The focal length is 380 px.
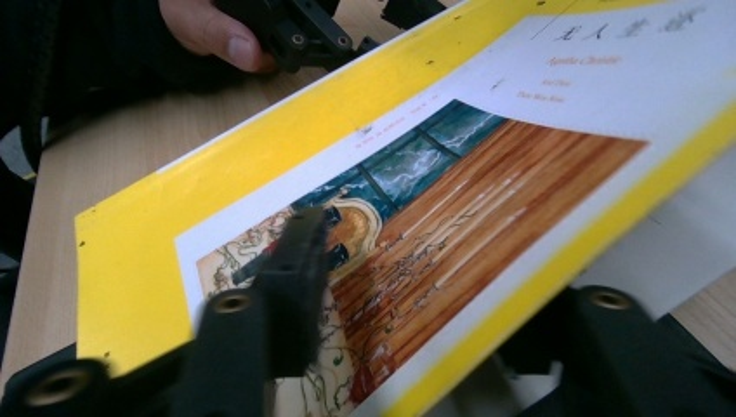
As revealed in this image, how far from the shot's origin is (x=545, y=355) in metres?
0.077

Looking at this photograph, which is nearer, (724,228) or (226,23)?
(724,228)

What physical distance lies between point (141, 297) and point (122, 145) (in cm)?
20.5

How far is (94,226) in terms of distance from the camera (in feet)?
0.522

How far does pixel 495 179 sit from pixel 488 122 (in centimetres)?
2.9

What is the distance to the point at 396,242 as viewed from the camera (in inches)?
4.62

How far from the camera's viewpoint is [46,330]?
0.194 meters

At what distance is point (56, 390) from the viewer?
0.055 m

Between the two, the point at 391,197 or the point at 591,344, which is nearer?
the point at 591,344

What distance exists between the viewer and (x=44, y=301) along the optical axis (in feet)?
0.674

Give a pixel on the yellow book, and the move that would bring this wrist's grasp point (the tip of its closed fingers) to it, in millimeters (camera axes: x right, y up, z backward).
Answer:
[261,209], offset (-45, 8, -16)

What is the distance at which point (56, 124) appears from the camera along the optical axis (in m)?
0.304

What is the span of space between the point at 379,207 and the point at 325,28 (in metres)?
0.100

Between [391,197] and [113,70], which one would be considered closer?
[391,197]

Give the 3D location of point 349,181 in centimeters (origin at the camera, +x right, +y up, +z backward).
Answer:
(-0.6, 1.0, -13.5)

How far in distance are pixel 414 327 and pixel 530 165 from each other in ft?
0.220

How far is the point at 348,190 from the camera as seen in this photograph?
130 mm

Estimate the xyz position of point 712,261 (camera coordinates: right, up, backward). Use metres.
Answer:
(0.134, -0.020, -0.144)
